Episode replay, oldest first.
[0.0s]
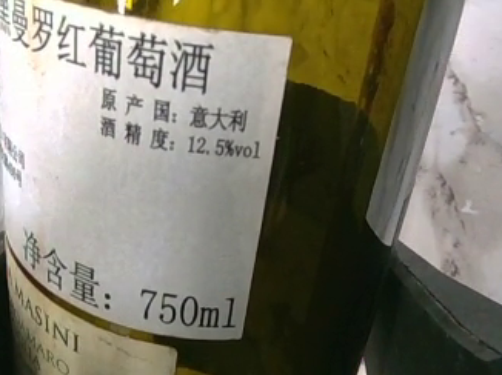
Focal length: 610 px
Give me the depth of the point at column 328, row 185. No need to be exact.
approximately 80 mm

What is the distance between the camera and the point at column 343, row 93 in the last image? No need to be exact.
approximately 74 mm

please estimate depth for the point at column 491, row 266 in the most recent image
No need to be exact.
approximately 242 mm

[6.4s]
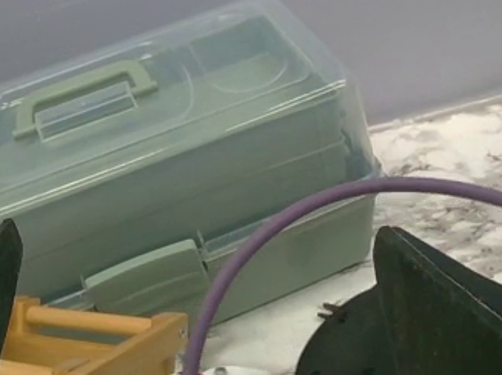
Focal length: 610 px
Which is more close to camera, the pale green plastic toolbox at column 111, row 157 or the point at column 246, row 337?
the pale green plastic toolbox at column 111, row 157

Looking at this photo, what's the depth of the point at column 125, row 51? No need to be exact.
approximately 536 mm

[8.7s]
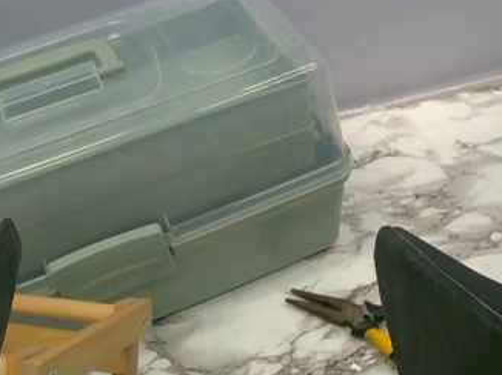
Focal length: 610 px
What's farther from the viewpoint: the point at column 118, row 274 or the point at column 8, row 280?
the point at column 118, row 274

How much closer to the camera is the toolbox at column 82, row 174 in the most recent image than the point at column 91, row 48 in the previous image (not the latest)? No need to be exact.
190 mm

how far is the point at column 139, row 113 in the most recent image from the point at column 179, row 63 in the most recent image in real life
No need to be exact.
approximately 60 mm

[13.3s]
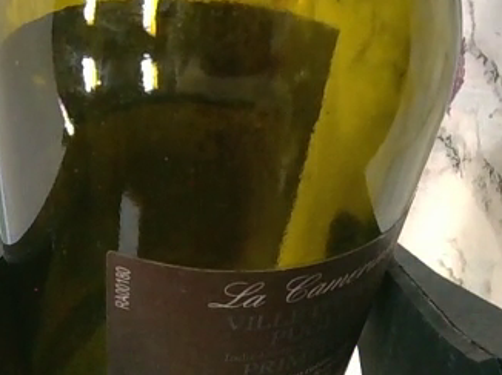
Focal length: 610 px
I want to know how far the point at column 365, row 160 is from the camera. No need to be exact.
approximately 80 mm

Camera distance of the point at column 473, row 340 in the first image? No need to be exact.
approximately 82 mm

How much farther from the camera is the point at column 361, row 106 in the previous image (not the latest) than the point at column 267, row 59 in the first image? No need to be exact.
657 mm

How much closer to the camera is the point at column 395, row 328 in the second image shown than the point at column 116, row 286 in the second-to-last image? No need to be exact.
333 mm

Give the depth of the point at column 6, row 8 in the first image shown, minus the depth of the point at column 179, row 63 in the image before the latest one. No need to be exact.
-389 mm

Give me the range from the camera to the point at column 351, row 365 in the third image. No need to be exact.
approximately 499 mm

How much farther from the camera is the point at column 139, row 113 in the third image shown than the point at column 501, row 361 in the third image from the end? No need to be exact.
347 mm

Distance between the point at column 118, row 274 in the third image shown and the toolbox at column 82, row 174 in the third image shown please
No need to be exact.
approximately 86 mm

